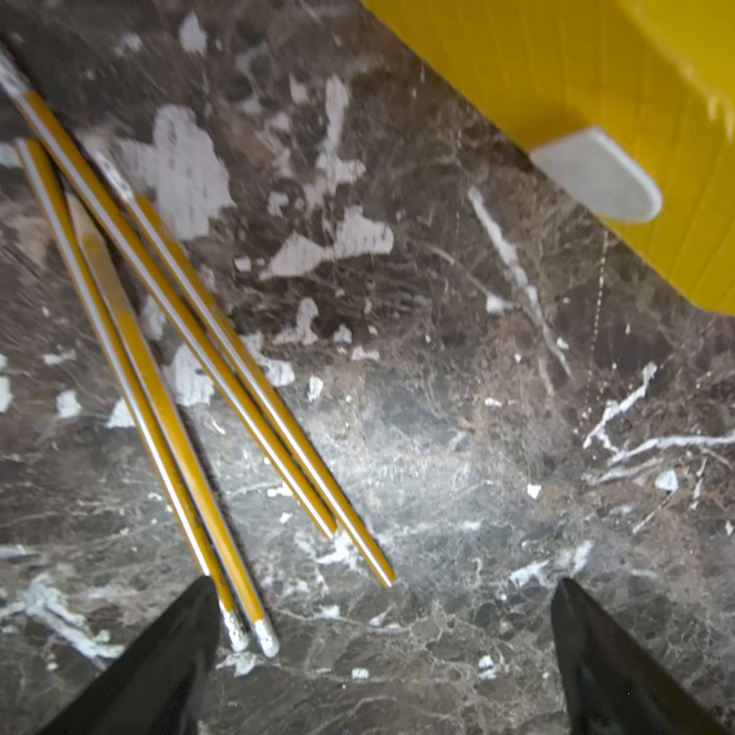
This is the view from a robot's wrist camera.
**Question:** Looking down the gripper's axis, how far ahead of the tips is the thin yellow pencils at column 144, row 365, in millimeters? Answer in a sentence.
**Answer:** To be level with the thin yellow pencils at column 144, row 365, the gripper must still advance 65 millimeters.

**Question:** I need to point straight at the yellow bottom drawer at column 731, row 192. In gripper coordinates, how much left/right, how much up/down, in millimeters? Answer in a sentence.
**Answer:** The alignment correction needed for the yellow bottom drawer at column 731, row 192 in the gripper frame is 91 millimeters right and 78 millimeters up.

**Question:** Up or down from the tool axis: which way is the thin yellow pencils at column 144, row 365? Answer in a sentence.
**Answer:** For pointing at the thin yellow pencils at column 144, row 365, the required vertical shift in gripper coordinates is up.

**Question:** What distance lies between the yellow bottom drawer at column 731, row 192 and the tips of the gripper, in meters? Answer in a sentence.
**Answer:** The yellow bottom drawer at column 731, row 192 sits 0.131 meters from the gripper's fingertips.

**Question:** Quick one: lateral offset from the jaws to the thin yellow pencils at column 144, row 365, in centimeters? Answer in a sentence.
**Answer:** In the left-right direction, the thin yellow pencils at column 144, row 365 is displaced from the claw by 8.3 centimeters left.

